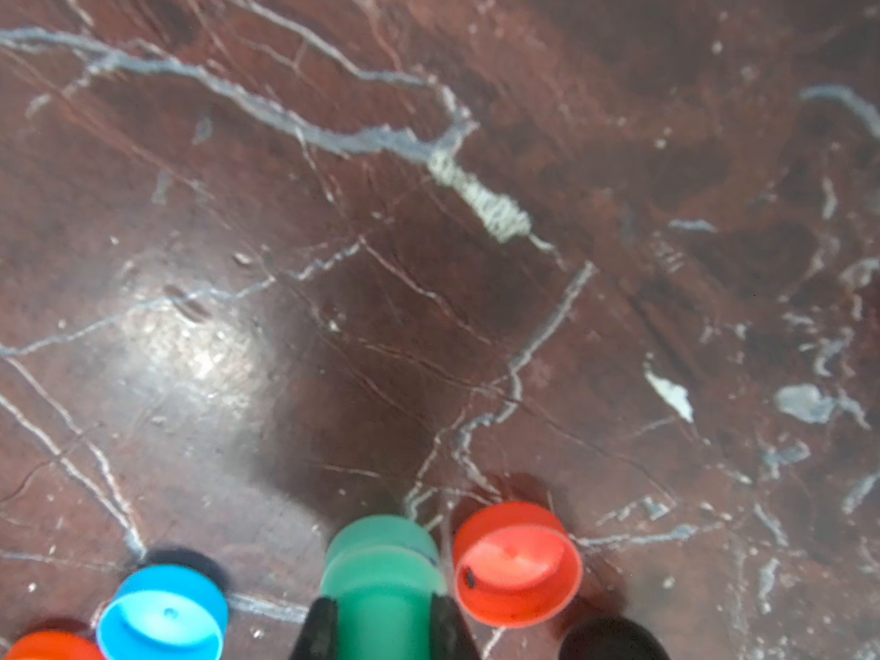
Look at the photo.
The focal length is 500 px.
In the frame, the red cap seen at (x=513, y=553) relative to the blue cap seen at (x=162, y=624) is on the right.
Moving the blue cap seen at (x=162, y=624) over to the teal-green cylindrical plastic stamp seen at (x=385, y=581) requires a horizontal shift in the frame to the right.
